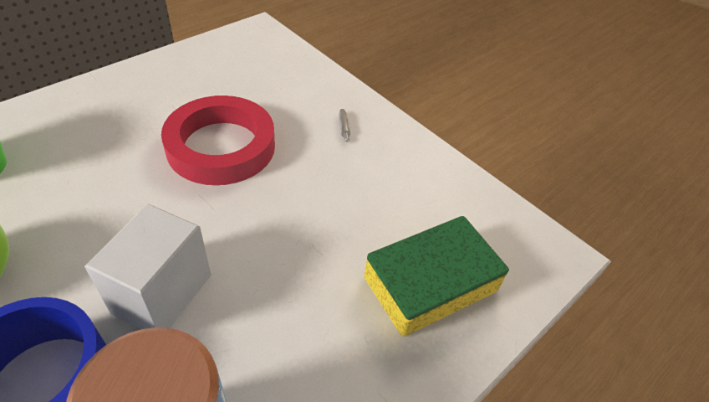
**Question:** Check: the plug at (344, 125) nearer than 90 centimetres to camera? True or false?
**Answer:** true

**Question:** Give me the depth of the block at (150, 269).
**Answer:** Depth: 35.3 centimetres.

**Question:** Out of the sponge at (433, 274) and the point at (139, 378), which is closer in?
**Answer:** The point at (139, 378) is nearer.

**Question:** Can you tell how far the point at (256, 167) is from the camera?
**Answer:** Approximately 50.8 centimetres.

